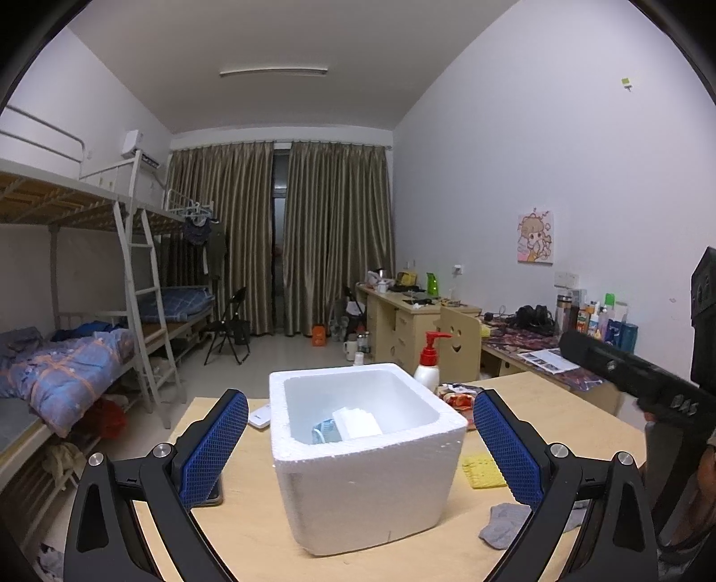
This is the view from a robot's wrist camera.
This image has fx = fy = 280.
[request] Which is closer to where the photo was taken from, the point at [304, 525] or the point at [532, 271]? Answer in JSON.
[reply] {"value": "point at [304, 525]"}
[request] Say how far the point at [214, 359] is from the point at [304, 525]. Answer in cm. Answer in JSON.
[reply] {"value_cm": 294}
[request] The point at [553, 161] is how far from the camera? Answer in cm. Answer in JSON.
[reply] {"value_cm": 109}
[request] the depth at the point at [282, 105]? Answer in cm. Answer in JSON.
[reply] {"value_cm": 279}
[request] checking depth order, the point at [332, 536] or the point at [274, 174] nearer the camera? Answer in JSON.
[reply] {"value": "point at [332, 536]"}
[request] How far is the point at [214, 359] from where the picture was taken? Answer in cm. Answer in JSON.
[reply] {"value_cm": 267}
